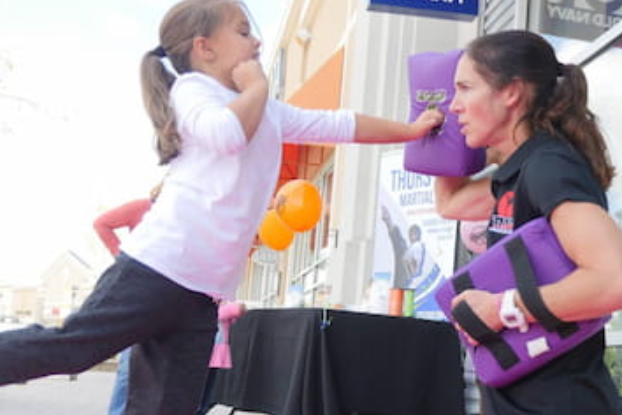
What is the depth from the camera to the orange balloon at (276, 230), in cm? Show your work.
Edges: (262, 219), (287, 248)
Actual size parallel to the image plane ≈ 29.5 cm
Size in the image = sqrt((287 - 262)^2 + (248 - 219)^2) = 38 px
Focal length ≈ 960 px
Distance from the camera = focal length * actual size / size in the image = 960 * 29.5 / 38 = 745.3 cm
